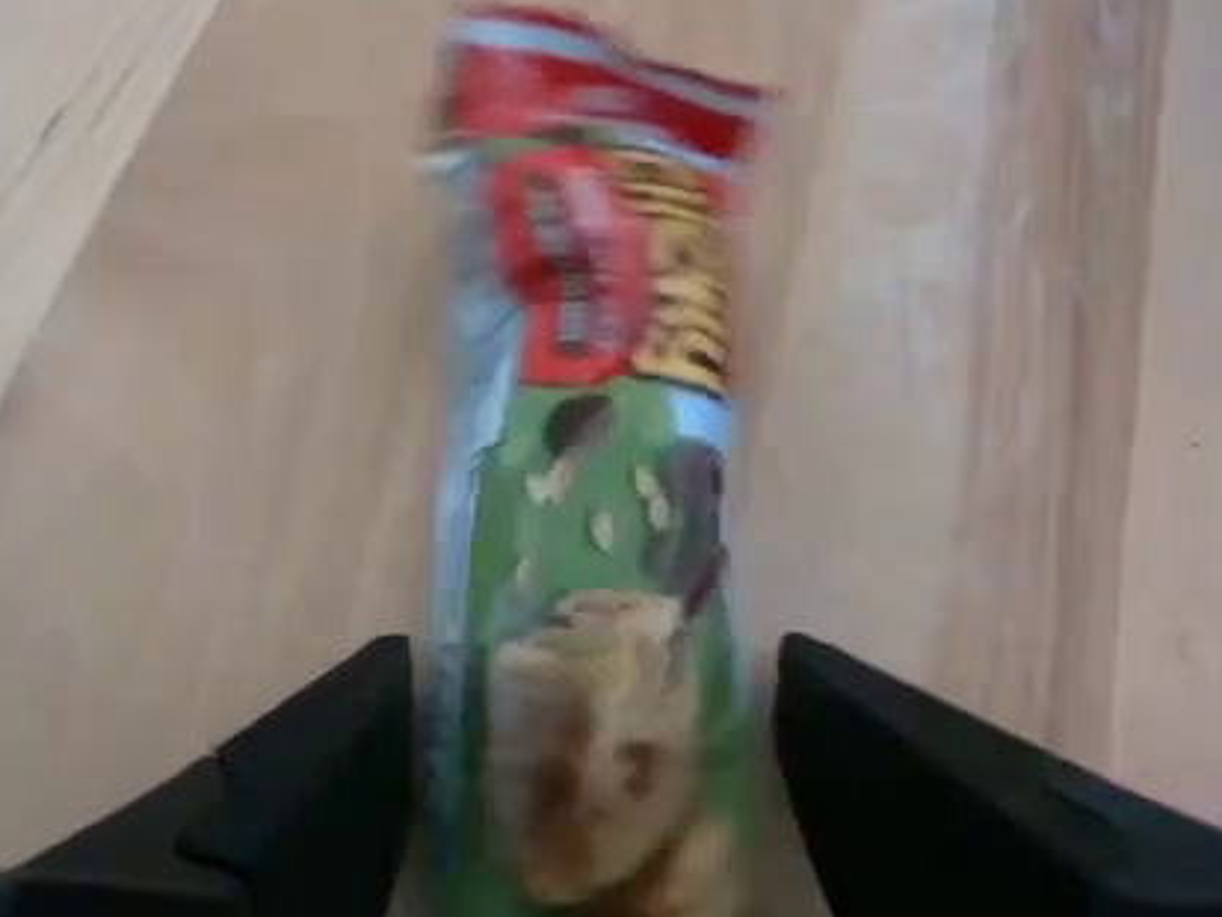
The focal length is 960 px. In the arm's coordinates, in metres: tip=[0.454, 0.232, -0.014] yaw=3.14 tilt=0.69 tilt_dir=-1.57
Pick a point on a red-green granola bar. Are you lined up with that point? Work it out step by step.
Red-green granola bar: pixel (587, 536)
Going straight down, the gripper lands at: (592, 671)
Offset right in the picture ~ -0.002 m
Offset up in the picture ~ 0.009 m
Picture right, in the arm's axes = (cos(yaw), sin(yaw)) = (cos(3.14), sin(3.14)) = (-1.000, 0.002)
Picture up, in the arm's axes = (-sin(yaw), cos(yaw)) = (-0.002, -1.000)
Move = offset right * picture right + offset up * picture up = -0.002 * (-1.000, 0.002) + 0.009 * (-0.002, -1.000) = (0.002, -0.009) m
Target = tip + move = (0.454, 0.232) + (0.002, -0.009) = (0.456, 0.223) m
Length of the move = sqrt(0.002**2 + (-0.009)**2) = 0.009 m
Lined up (within 0.02 m)? 0.009 < 0.02, so yes
